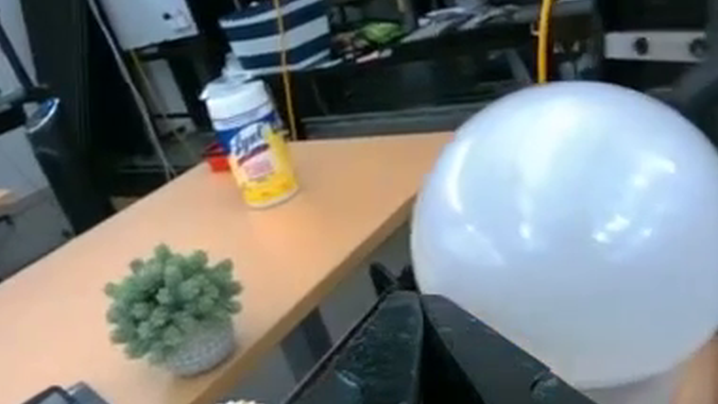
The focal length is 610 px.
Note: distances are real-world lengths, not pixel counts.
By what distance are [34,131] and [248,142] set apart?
0.97 m

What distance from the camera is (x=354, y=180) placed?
3.722 feet

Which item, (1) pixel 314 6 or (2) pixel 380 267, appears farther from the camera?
(1) pixel 314 6

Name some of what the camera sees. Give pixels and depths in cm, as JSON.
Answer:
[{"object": "bulb", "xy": [586, 231], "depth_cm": 10.6}]

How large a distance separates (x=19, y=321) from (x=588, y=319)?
1068 millimetres

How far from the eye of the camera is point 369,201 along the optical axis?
1032 millimetres

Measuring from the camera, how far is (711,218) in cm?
10.3

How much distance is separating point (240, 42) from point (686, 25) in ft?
8.08

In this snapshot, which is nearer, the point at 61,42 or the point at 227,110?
the point at 227,110

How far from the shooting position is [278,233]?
100.6 centimetres

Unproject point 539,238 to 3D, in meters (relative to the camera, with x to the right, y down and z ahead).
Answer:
(0.032, 0.007, 0.108)

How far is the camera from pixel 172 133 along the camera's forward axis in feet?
15.14

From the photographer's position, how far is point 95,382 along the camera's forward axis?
0.75m

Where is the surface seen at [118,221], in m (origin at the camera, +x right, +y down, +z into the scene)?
(-0.517, 0.043, 1.301)

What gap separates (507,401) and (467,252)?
0.05 m

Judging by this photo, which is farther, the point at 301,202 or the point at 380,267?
the point at 301,202

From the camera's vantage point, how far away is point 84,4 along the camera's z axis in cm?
355.2

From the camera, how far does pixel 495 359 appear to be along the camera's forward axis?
7.6cm
